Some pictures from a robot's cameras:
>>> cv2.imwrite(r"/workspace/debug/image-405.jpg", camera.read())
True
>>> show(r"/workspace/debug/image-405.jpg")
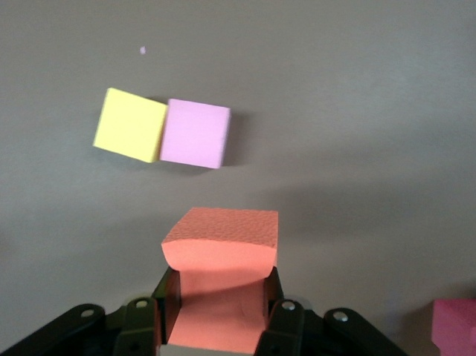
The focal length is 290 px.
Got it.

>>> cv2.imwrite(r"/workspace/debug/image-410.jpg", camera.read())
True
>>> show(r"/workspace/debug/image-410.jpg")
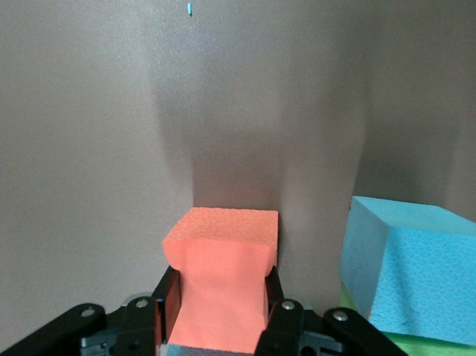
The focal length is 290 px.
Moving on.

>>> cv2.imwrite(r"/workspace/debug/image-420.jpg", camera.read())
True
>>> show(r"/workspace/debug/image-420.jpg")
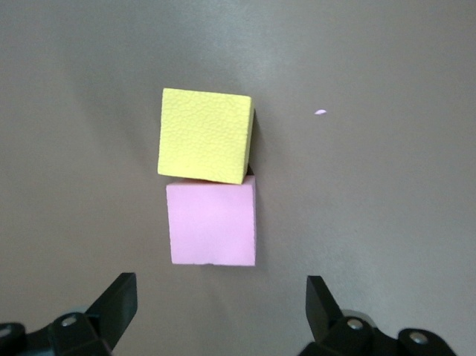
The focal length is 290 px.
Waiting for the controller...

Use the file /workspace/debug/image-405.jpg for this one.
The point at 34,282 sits 36.3 cm from the camera.
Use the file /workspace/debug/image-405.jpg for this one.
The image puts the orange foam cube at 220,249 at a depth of 13.8 cm.
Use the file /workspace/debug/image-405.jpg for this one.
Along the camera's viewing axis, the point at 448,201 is 36.0 cm out.
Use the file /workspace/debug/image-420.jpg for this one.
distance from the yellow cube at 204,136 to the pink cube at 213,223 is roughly 6.2 cm
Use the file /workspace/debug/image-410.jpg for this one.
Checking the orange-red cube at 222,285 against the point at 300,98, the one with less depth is the orange-red cube at 222,285.
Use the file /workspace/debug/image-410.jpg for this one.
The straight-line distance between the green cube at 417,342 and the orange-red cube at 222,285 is 10.9 cm.
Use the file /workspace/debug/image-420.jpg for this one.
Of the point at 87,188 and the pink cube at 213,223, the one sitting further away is the point at 87,188.
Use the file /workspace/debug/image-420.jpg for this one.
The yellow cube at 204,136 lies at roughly 19.8 cm from the camera.
